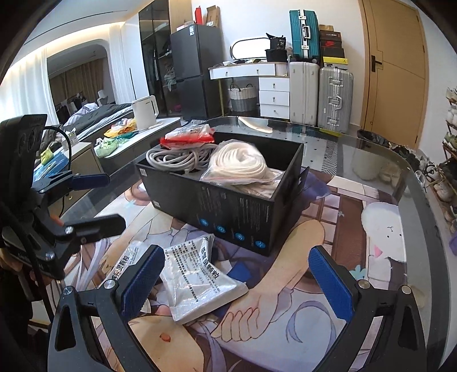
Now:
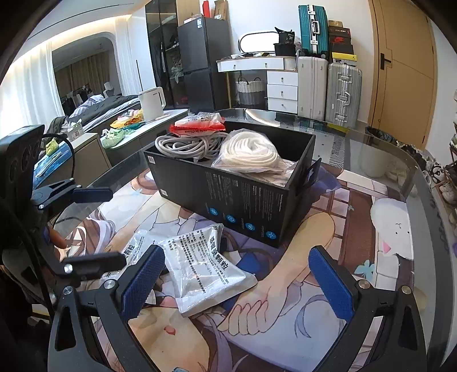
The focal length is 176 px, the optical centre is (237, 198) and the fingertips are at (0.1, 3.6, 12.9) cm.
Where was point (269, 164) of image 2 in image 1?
[257, 175]
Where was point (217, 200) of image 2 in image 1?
[207, 212]
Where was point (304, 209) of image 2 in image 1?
[294, 216]
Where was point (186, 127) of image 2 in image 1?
[176, 140]
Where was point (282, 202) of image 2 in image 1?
[268, 213]
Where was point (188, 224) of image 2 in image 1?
[180, 235]
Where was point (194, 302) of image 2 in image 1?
[188, 310]
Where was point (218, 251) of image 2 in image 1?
[209, 261]
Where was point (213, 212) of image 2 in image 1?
[204, 223]
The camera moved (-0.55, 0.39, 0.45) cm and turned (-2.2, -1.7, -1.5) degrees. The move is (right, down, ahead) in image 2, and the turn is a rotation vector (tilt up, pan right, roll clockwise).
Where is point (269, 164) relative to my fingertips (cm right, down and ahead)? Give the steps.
Same point in image 1: (257, 175)
Lens distortion: small
Corrected for the turn = (257, 175) rotated by (2.2, 1.7, 1.5) degrees = (263, 169)
Shift in x = 263 − 269 = -6 px, too small to triangulate
Depth ≈ 16.2 cm
Right of the camera ≈ 3.1 cm
Down from the camera ≈ -3.1 cm
Offset = (right, down, depth) − fingertips = (3.1, -3.1, 16.2) − (0.1, 3.6, 12.9) = (3.0, -6.7, 3.3) cm
Between the fingers? no
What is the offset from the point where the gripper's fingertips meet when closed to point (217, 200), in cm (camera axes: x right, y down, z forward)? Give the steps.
Same point in image 1: (207, 212)
Lens distortion: small
Corrected for the turn = (207, 212) rotated by (2.2, 1.7, 1.5) degrees = (212, 204)
Shift in x = 212 − 217 = -5 px, too small to triangulate
Depth ≈ 16.5 cm
Right of the camera = (x − centre x) × depth ÷ focal length = (217 − 237) × 16.5 ÷ 176 = -1.9 cm
Down from the camera = (y − centre y) × depth ÷ focal length = (200 − 198) × 16.5 ÷ 176 = 0.2 cm
Offset = (right, down, depth) − fingertips = (-1.9, 0.2, 16.5) − (0.1, 3.6, 12.9) = (-2.0, -3.4, 3.6) cm
Between the fingers? no
